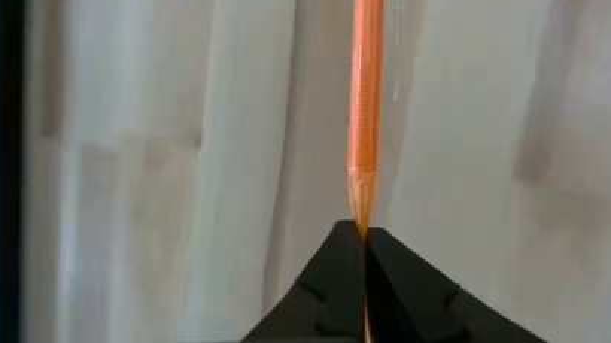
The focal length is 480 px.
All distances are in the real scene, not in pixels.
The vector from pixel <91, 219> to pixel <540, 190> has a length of 20.3 centimeters.
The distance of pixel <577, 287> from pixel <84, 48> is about 23.2 centimeters.
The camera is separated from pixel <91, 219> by 24.0 centimeters.
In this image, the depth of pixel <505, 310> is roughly 18.8 centimeters.
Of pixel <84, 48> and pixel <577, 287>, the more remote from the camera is pixel <84, 48>.
